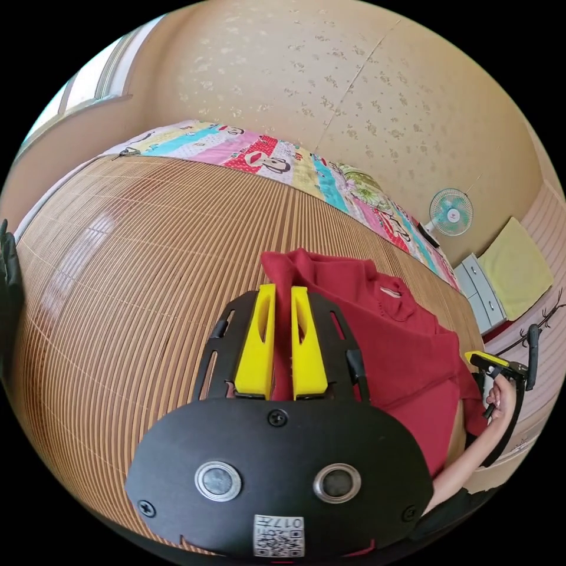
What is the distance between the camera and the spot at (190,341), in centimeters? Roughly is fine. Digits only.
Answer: 21
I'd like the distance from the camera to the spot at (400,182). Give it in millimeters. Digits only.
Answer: 1260
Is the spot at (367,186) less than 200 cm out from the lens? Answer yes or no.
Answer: Yes.
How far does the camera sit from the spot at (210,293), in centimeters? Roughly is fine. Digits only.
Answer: 26
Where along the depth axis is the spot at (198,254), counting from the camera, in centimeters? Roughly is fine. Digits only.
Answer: 29
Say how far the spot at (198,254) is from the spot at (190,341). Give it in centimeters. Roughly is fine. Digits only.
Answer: 17
